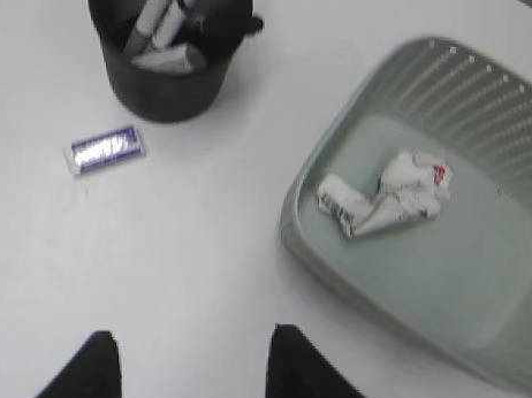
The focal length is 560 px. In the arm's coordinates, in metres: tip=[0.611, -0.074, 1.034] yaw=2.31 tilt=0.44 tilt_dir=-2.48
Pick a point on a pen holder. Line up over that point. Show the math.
Pen holder: pixel (168, 97)
Where the gripper would land: (176, 298)
Offset right in the image ≈ -0.004 m
Offset up in the image ≈ 0.120 m
Image right, in the arm's axes = (cos(yaw), sin(yaw)) = (cos(2.31), sin(2.31)) = (-0.674, 0.739)
Image up, in the arm's axes = (-sin(yaw), cos(yaw)) = (-0.739, -0.674)
Move = offset right × image right + offset up × image up = -0.004 × (-0.674, 0.739) + 0.120 × (-0.739, -0.674) = (-0.086, -0.084) m
Goal = tip + move = (0.611, -0.074) + (-0.086, -0.084) = (0.525, -0.158) m
Length of the move = √((-0.086)² + (-0.084)²) = 0.120 m
Lined up before moving (within 0.02 m)? 0.120 ≥ 0.02, so no
